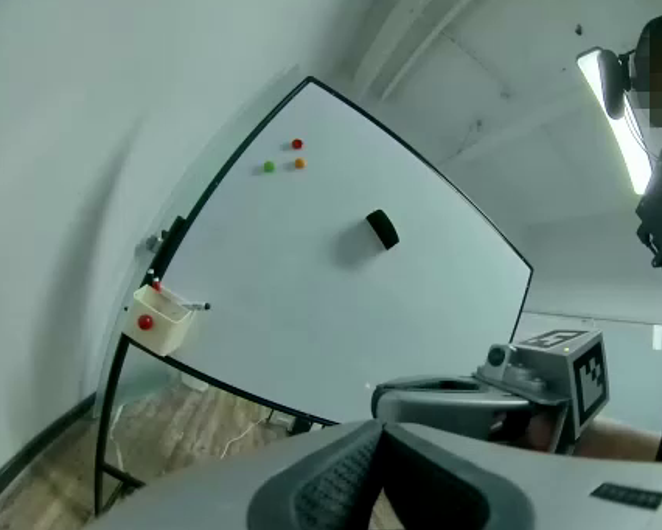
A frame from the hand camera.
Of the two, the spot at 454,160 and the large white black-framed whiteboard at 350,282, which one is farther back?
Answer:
spot at 454,160
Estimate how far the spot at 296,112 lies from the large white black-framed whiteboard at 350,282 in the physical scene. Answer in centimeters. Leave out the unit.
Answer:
51.2
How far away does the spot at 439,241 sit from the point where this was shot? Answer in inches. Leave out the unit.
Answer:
27.8
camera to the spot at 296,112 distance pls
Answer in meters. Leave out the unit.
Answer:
0.651
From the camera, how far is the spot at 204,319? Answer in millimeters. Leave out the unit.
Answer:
544
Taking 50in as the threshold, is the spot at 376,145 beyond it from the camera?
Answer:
no
